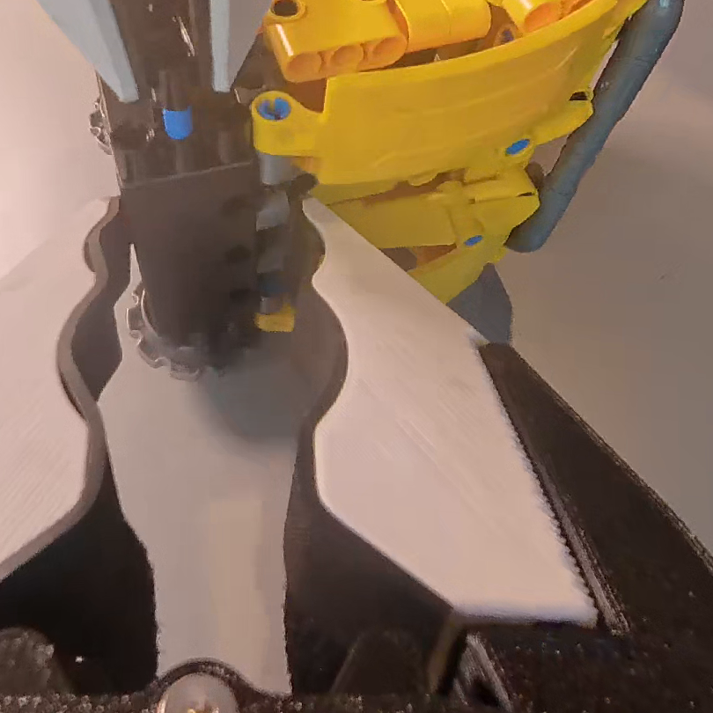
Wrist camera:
Pixel (263, 276) sits 0.147 m from the camera.
As for pixel (272, 319) and pixel (672, 162), the farther away is pixel (672, 162).
Between pixel (260, 301) and pixel (621, 21), the one lying at greater depth is pixel (260, 301).
From the viewpoint of this photo, pixel (382, 140) is 0.124 m away.
The camera is separated from pixel (183, 111) by 0.108 m.
